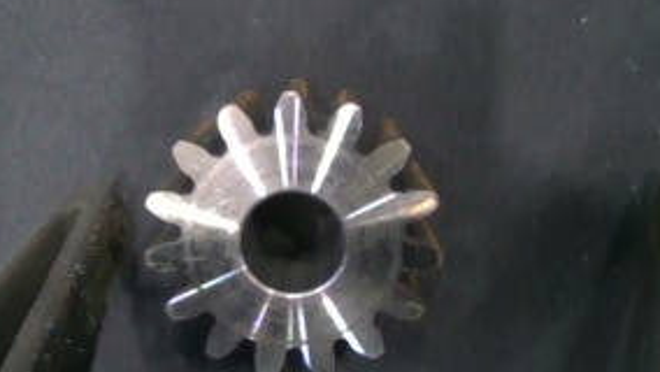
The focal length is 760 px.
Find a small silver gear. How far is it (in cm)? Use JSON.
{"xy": [291, 217], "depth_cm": 12.2}
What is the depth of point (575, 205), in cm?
13.0
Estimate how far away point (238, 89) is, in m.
0.125
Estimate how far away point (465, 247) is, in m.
0.132
